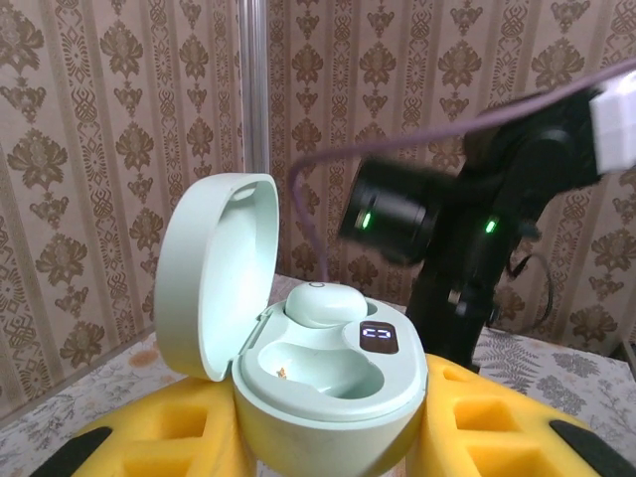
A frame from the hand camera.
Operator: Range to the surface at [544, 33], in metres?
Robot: The distance between the lens and the surface at [544, 33] is 0.569 m.
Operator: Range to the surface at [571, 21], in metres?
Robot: The distance between the lens and the surface at [571, 21] is 0.552 m.
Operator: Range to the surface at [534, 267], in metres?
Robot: The distance between the lens and the surface at [534, 267] is 0.672 m.
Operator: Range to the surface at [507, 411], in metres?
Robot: The distance between the lens and the surface at [507, 411] is 0.069 m.
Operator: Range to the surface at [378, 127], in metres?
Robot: The distance between the lens and the surface at [378, 127] is 0.722 m.
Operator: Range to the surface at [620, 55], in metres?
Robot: The distance between the lens and the surface at [620, 55] is 0.539 m.
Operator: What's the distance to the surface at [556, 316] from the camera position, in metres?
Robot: The range from the camera to the surface at [556, 316] is 0.679 m.
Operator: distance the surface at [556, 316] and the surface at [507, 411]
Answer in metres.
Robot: Going straight from the surface at [556, 316] to the surface at [507, 411] covers 0.728 m.
